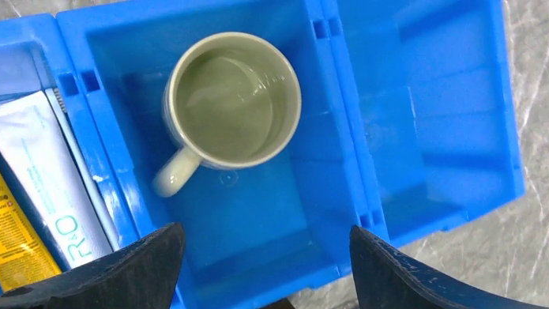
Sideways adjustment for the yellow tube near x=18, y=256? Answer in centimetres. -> left by 19.9
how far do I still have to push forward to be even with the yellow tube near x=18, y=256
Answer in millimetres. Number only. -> 45
